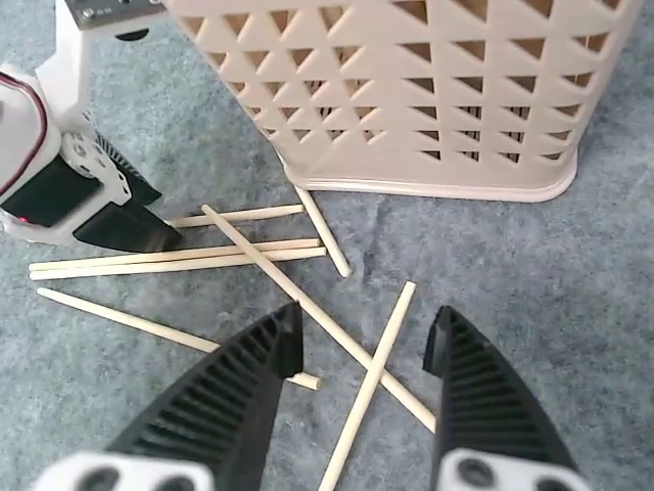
How far from the spot at (x=594, y=405) is the spot at (x=424, y=320) (metres)? Just the number.
0.071
Between the spot at (x=212, y=202) and the spot at (x=650, y=34), how far is it (metres)? Just the number.
0.237
Quick one: depth of the spot at (x=650, y=34) (metres)? Just the number.
0.213
How far is the spot at (x=594, y=405) from me, looking through this camera (metres)? Just the number.
0.177
In this picture, how far from the camera is the spot at (x=402, y=65) (metres)? Just the number.
0.155
